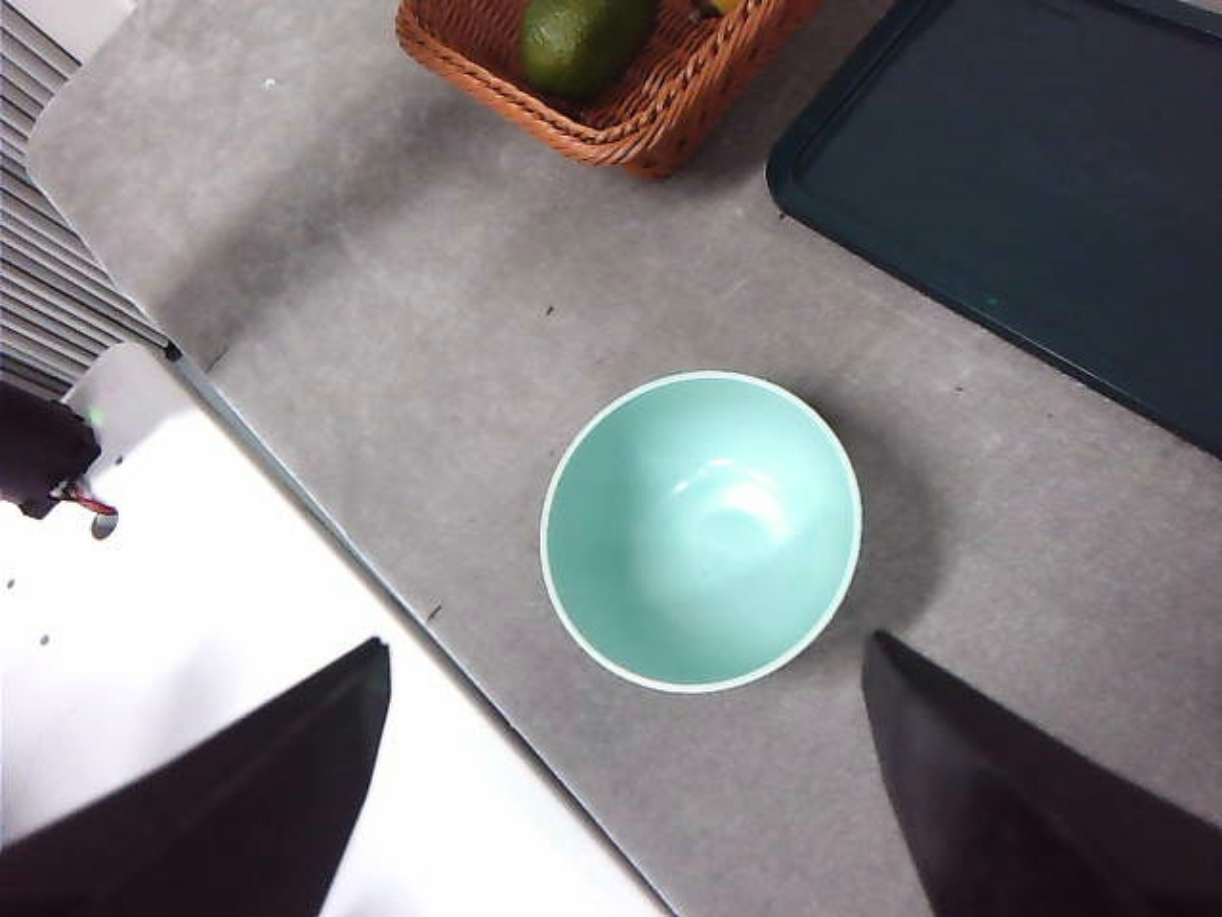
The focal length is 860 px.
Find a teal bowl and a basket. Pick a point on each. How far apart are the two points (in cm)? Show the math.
Teal bowl: pixel (701, 526), depth ≈ 36.7 cm
Basket: pixel (655, 115), depth ≈ 37.8 cm
Difference in the image plane ≈ 18.0 cm
Depth difference = 37.8 − 36.7 = 1.1 cm
Total distance = √(difference in the image plane² + depth difference²) = √(18.0² + 1.1²) = 18.0 cm
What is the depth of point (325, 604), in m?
0.422
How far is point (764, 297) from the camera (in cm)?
39.8
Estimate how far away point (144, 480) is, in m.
0.493
